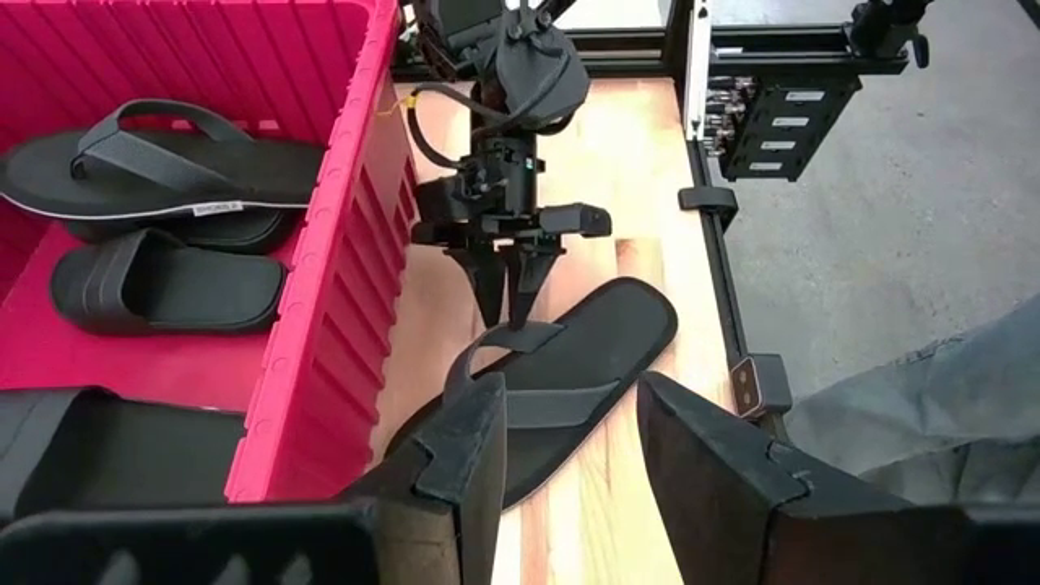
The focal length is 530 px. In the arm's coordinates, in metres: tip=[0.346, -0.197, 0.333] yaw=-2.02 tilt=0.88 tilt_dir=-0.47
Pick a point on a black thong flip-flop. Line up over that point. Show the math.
Black thong flip-flop: pixel (576, 363)
Spot straight below the gripper: (526, 547)
Gap right in the image ~ 0.042 m
Gap up in the image ~ 0.143 m
Image right, in the arm's axes = (cos(yaw), sin(yaw)) = (cos(-2.02), sin(-2.02)) = (-0.434, -0.901)
Image up, in the arm's axes = (-sin(yaw), cos(yaw)) = (0.901, -0.434)
Move = gap right * image right + gap up * image up = 0.042 * (-0.434, -0.901) + 0.143 * (0.901, -0.434) = (0.111, -0.100) m
Target = tip + move = (0.346, -0.197) + (0.111, -0.100) = (0.457, -0.297) m
Length of the move = sqrt(0.111**2 + (-0.100)**2) = 0.149 m
Lined up before the move (within 0.02 m)? 0.149 >= 0.02, so no
